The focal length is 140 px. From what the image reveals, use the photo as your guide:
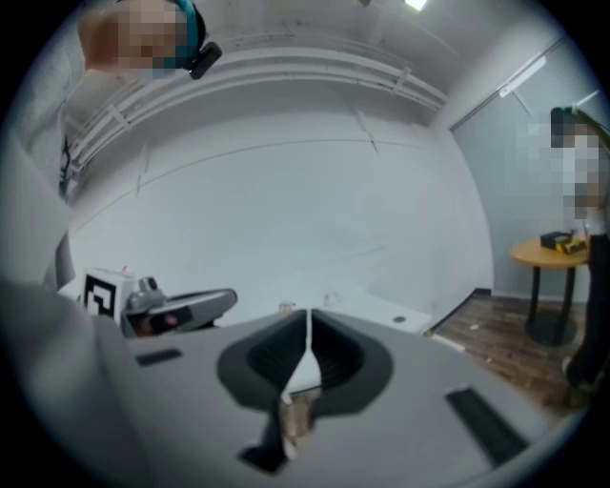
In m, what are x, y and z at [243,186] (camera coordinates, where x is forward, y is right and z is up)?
(1.004, -0.488, 0.400)

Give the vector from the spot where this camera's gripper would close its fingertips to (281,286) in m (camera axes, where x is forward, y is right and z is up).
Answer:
(0.850, -0.173, -0.276)

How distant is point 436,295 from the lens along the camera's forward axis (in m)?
1.116

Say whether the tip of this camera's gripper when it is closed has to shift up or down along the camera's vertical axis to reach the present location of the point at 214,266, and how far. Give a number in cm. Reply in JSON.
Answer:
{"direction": "down", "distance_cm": 14.3}

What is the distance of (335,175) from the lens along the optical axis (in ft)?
3.658

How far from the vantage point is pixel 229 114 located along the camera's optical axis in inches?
42.48

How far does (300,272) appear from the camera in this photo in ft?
3.235

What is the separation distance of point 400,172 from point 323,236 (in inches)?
42.15

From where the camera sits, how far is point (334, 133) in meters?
1.177

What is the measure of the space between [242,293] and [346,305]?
716mm

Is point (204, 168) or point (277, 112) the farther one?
point (277, 112)

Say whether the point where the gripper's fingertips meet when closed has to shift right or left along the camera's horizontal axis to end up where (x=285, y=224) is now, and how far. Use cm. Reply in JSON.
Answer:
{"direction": "left", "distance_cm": 15.2}

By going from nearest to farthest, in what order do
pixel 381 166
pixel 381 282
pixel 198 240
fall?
pixel 198 240, pixel 381 282, pixel 381 166

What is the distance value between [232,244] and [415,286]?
1.564 metres

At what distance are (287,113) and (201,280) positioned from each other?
1669 mm

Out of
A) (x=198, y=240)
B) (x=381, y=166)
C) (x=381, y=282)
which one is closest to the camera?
(x=198, y=240)

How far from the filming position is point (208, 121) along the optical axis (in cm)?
104.2

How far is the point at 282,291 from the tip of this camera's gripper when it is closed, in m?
0.917

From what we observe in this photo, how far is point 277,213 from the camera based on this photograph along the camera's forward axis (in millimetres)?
1015

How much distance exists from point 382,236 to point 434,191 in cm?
97.6

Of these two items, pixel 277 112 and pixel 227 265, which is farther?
pixel 277 112

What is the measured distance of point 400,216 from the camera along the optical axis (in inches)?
45.38

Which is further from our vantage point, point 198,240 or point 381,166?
point 381,166

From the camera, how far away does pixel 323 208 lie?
3.498 feet

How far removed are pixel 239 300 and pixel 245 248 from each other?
0.373 metres

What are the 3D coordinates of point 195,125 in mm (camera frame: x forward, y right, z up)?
(1020, -1156, 1176)

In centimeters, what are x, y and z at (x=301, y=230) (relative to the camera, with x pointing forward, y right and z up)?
(102.4, -4.3, 6.3)
